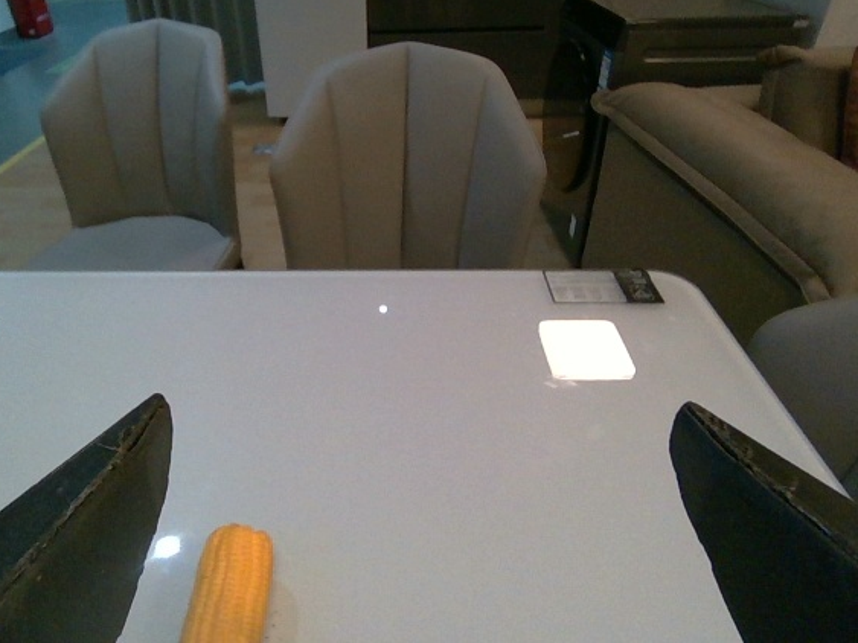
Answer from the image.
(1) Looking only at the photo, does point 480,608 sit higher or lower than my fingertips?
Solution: lower
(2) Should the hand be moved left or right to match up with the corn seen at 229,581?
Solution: left
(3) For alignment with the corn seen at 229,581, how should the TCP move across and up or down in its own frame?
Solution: 9.9 centimeters left; 28.8 centimeters down
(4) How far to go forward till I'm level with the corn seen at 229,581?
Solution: 16.2 centimeters
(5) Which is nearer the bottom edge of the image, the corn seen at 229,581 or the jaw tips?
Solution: the corn seen at 229,581
